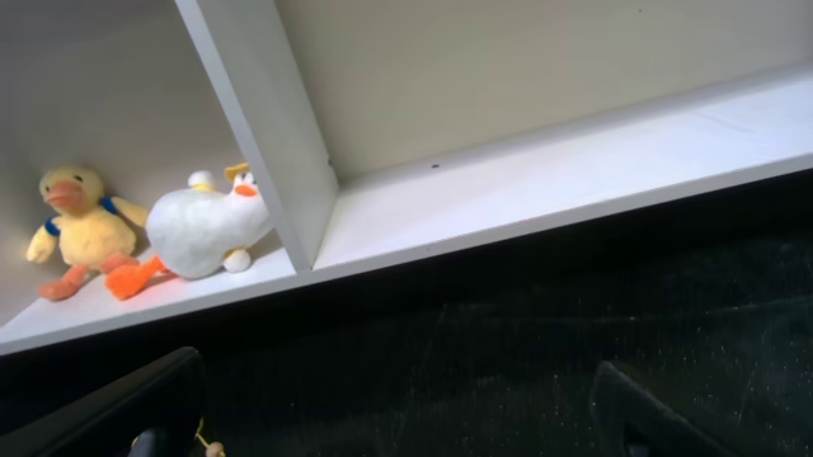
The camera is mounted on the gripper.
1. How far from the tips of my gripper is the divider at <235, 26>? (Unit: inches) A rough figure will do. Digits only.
11
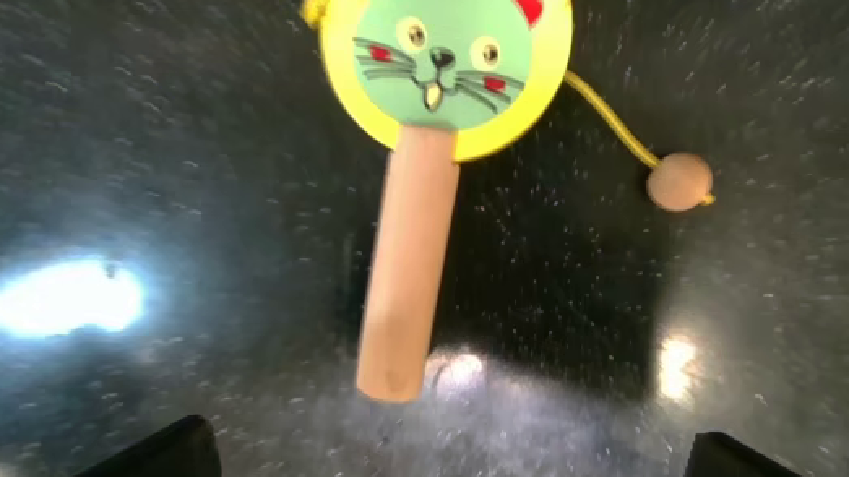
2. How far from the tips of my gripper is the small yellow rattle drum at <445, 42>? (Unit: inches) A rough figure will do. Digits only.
3
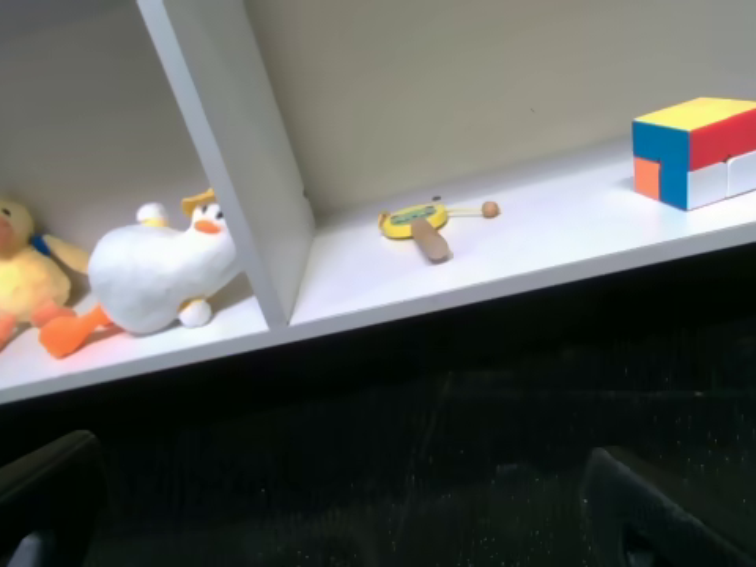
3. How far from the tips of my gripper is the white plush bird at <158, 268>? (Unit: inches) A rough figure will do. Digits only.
11
